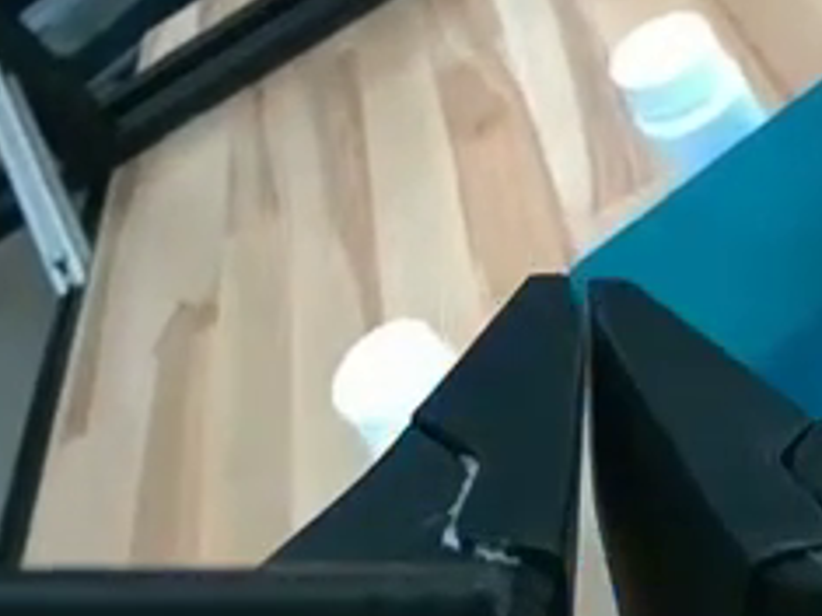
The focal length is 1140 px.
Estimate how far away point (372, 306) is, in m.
0.487
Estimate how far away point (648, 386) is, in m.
0.082
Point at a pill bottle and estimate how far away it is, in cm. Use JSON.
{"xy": [676, 75], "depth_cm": 37.2}
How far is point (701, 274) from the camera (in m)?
0.340
